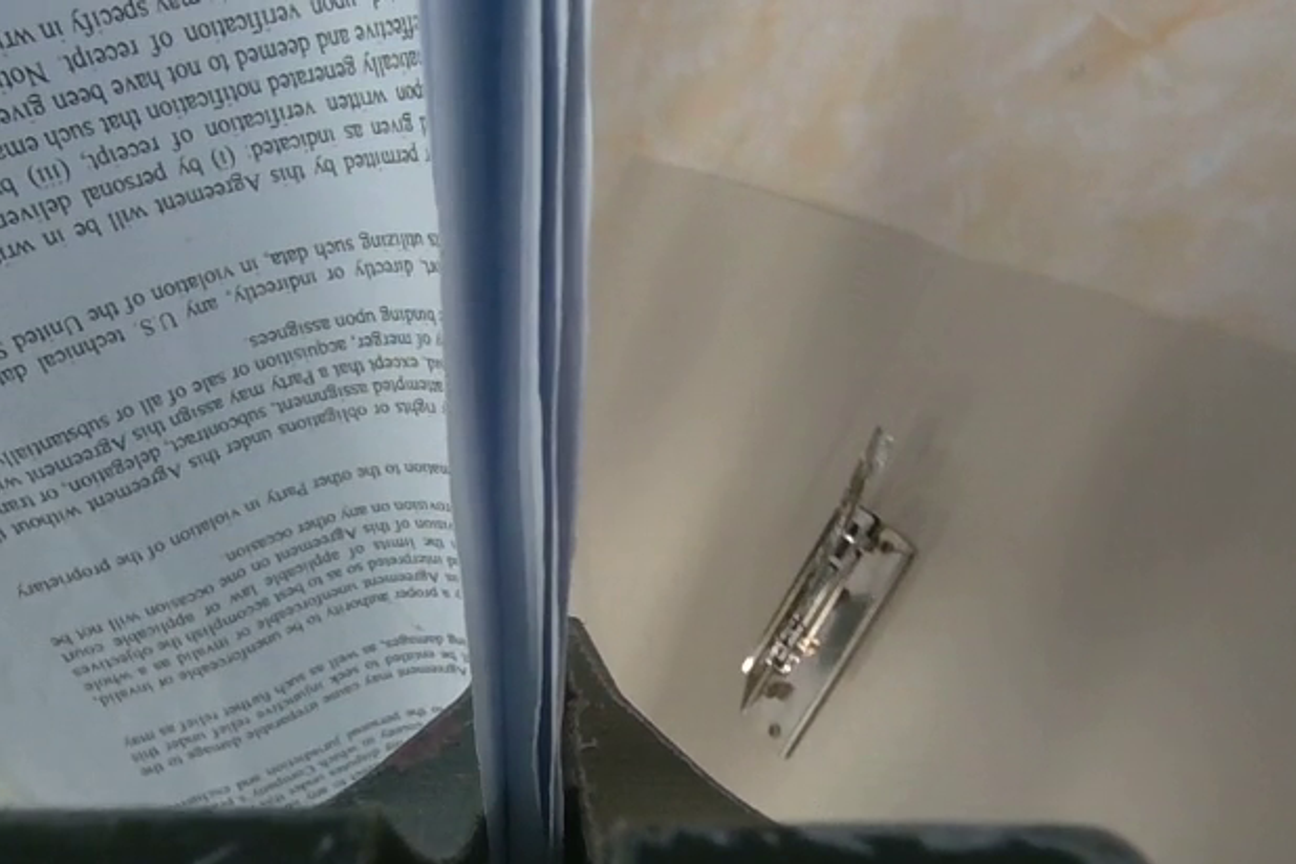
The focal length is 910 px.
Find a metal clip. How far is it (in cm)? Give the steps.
Position in the image: (856, 560)
Endpoints: (800, 575), (875, 617)
Span in the image = √((875 − 800)² + (617 − 575)²) = 86 px
Real span ≈ 3.6 cm
Depth = focal length × real span ÷ span in the image = 910 × 3.6 ÷ 86 = 38.1 cm
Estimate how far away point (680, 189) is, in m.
0.49
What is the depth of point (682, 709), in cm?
41.1
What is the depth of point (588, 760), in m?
0.09
